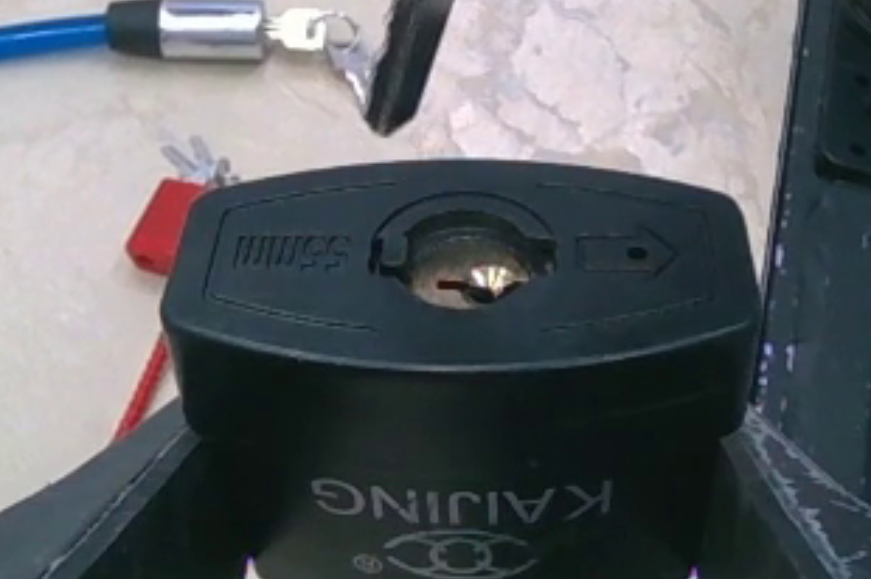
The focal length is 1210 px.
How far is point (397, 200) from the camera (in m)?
0.121
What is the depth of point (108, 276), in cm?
42.4
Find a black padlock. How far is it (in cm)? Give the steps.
Position in the image: (465, 330)
Edge pixels: (192, 430), (731, 430)
Span in pixels = 731 - 192 = 539 px
Real span ≈ 5.3 cm
Distance from the camera = focal length × real span / span in pixels = 1210 × 5.3 / 539 = 11.9 cm
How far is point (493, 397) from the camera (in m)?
0.107
